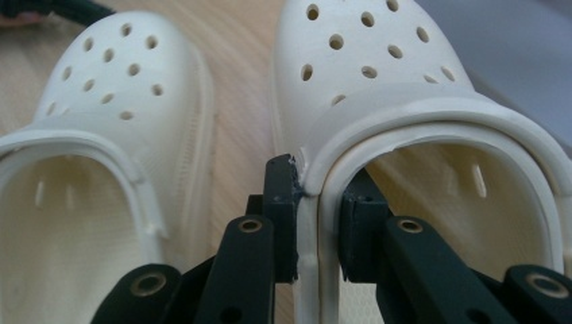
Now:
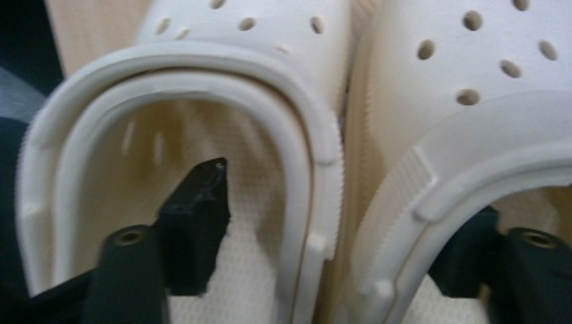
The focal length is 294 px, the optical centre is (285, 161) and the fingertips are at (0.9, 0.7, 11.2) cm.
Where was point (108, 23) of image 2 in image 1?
[18, 106]
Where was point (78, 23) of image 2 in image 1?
out of view
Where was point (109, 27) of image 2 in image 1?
[18, 110]
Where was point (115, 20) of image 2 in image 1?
[24, 103]
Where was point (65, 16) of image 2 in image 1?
out of view
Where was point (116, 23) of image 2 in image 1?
[25, 105]
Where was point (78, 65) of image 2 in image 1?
out of view
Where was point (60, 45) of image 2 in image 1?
out of view
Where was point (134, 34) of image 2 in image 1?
[32, 117]
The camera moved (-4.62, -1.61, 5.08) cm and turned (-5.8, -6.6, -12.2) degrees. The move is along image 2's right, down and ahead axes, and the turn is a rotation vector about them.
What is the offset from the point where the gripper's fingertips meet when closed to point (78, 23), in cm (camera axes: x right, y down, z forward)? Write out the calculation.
Same point in image 1: out of view, so can't triangulate
Estimated depth ≈ 20.8 cm
Right of the camera ≈ -14.8 cm
Down from the camera ≈ -9.9 cm
From the fingertips = (right, down, depth) - fingertips = (-14.8, -9.9, 20.8) - (0.9, 0.7, 11.2) = (-15.7, -10.6, 9.6) cm
If I closed now, would that point be between the fingertips? no
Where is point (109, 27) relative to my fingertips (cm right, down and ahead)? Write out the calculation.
Same point in image 1: (18, 110)
Lens distortion: small, but there's too little parallax to triangulate reliably
Estimated depth ≈ 20.4 cm
Right of the camera = (x - centre x) * depth / focal length = (109 - 285) * 20.4 / 294 = -12.2 cm
Down from the camera = (y - centre y) * depth / focal length = (27 - 161) * 20.4 / 294 = -9.3 cm
From the fingertips = (right, down, depth) - fingertips = (-12.2, -9.3, 20.4) - (0.9, 0.7, 11.2) = (-13.1, -10.0, 9.2) cm
If I closed now, would that point be between the fingertips? no
